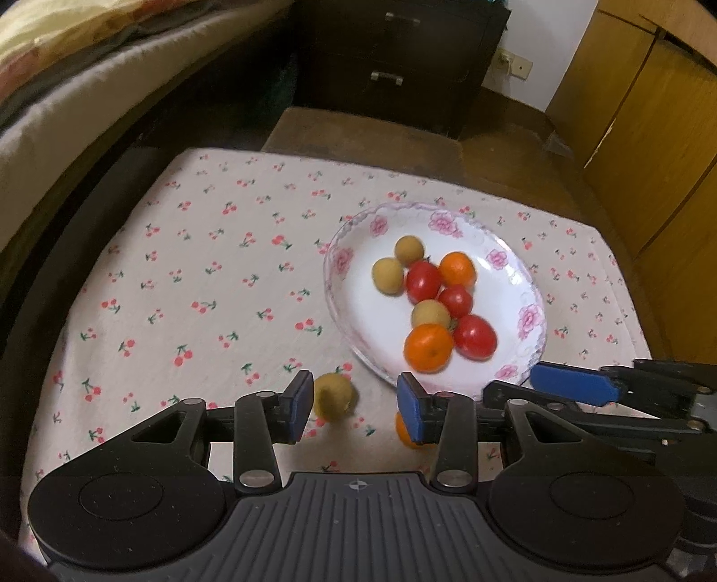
How long would a straight line from the orange at column 429, row 344 to the white floral plate at column 374, row 322 be?
Options: 5.1 centimeters | 3.3 centimeters

5.1 centimeters

The orange at column 429, row 344 less wide than 2 centimeters?
Options: No | Yes

No

Report the depth value at the tomato at column 474, row 336.
Options: 23.6 centimeters | 11.0 centimeters | 108.4 centimeters | 50.6 centimeters

23.6 centimeters

